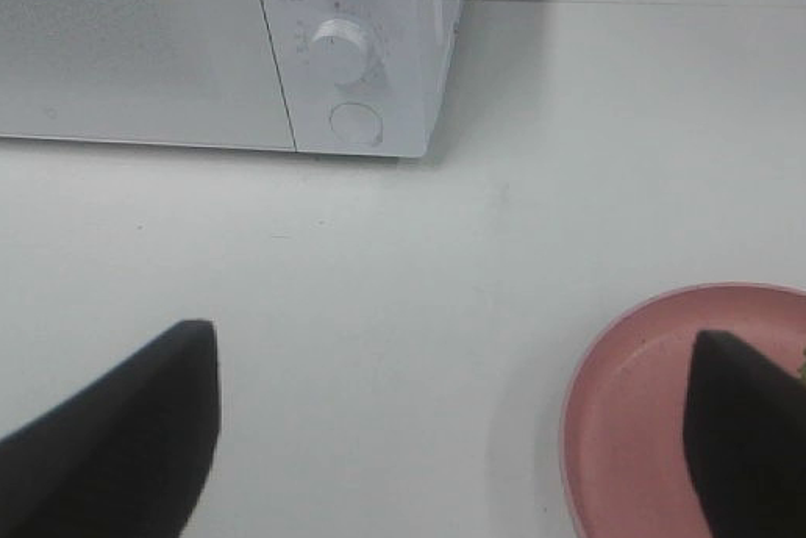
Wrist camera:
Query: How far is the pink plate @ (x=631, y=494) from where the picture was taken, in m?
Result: 0.366 metres.
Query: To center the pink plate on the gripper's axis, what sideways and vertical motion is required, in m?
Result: Right 0.079 metres / down 0.191 metres.
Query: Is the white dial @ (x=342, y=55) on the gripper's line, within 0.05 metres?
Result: No.
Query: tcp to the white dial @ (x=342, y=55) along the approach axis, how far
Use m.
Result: 0.365 metres.
